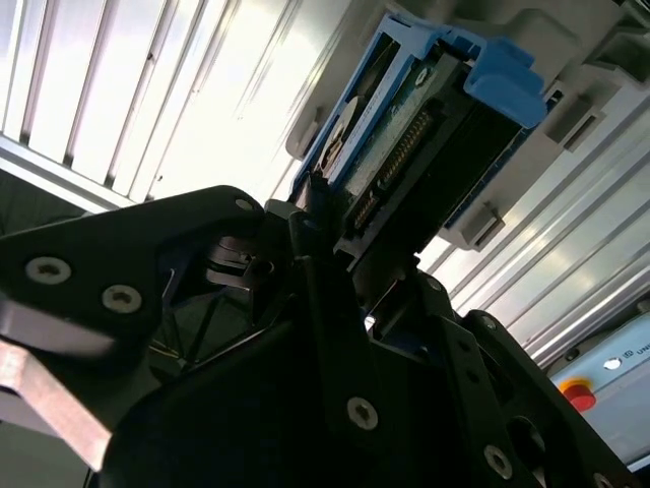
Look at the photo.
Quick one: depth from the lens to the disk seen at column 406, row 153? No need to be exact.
Around 11cm.
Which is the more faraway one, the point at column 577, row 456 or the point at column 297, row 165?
The more distant is the point at column 297, row 165.
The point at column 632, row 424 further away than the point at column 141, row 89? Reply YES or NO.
YES
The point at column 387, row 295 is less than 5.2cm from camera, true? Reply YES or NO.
NO
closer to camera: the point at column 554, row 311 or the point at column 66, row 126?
The point at column 66, row 126 is nearer.
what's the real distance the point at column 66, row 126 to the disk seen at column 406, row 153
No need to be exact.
It comes to 37cm.
